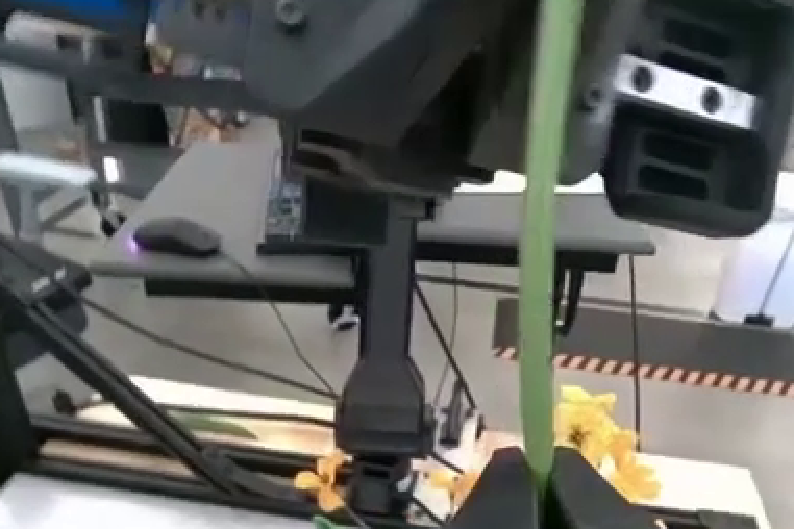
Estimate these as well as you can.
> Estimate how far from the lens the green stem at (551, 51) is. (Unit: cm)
Roughly 8.7 cm.
